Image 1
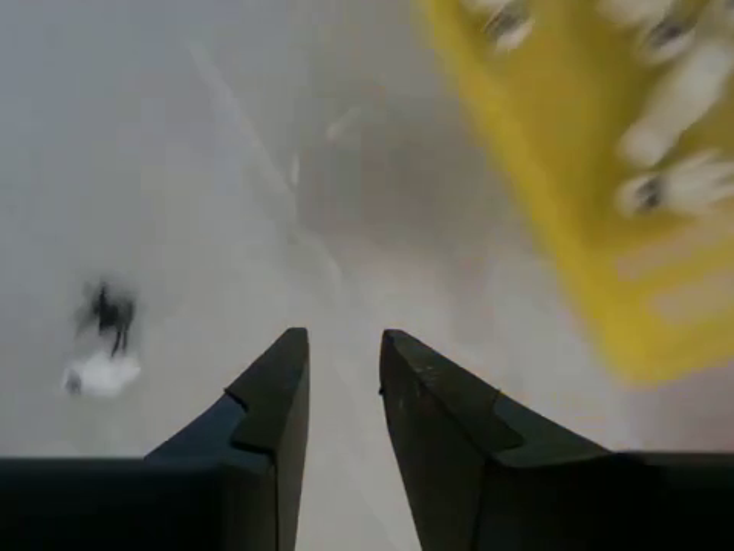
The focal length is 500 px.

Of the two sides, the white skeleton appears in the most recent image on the right.
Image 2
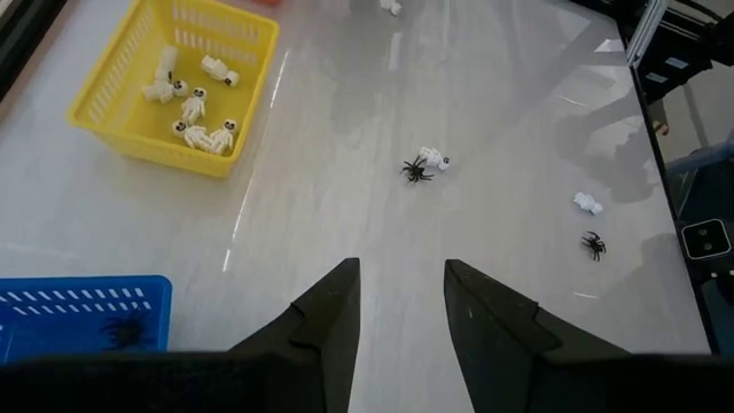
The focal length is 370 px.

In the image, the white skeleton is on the left.
